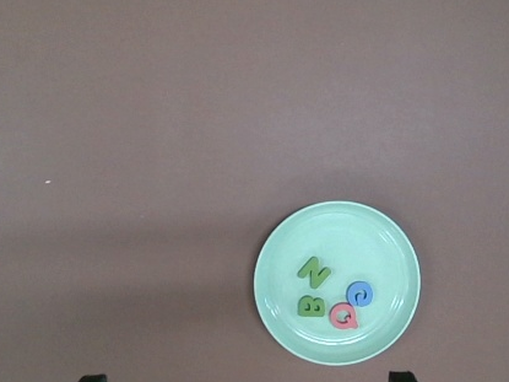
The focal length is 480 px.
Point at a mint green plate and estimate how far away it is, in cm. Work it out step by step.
Location: (352, 240)
Opposite edges: (254, 283), (420, 283)
Apparent span = 420 - 254 = 166 px
Physical span ≈ 19.6 cm
Distance = focal length * physical span / apparent span = 480 * 19.6 / 166 = 56.7 cm
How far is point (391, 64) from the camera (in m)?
0.563
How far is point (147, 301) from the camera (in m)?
0.582
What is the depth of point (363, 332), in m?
0.581
